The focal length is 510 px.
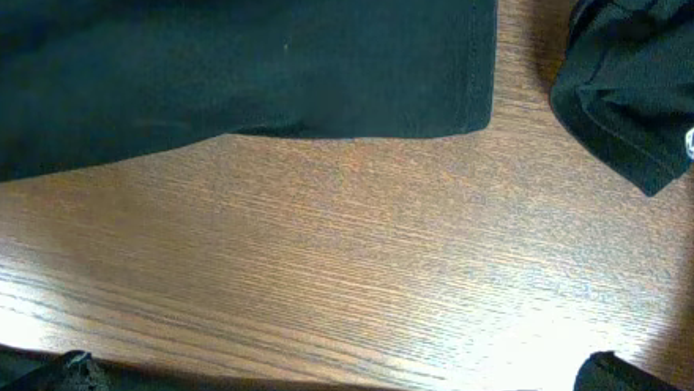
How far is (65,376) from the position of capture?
0.274 ft

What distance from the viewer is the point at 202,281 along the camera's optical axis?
0.303 meters

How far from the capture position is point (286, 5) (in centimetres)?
24.6

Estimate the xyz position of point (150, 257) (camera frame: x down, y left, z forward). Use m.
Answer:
(0.037, 0.117, 0.303)

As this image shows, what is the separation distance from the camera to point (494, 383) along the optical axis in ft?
0.983

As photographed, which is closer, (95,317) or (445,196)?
(445,196)

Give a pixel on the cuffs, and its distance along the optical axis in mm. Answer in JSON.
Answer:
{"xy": [461, 68], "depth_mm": 252}

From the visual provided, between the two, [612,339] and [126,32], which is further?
[612,339]

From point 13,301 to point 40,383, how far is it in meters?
0.294

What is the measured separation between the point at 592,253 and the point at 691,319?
0.066m

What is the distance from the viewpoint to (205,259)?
300mm

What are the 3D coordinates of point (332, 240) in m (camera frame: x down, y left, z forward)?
(0.025, 0.009, 0.290)

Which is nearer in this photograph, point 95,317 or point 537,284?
point 537,284

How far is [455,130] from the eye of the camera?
266 mm

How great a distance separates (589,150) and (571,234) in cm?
4.6

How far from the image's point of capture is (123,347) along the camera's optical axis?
1.042 feet

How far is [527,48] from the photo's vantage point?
0.850 feet

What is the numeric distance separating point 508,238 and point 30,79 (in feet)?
0.891
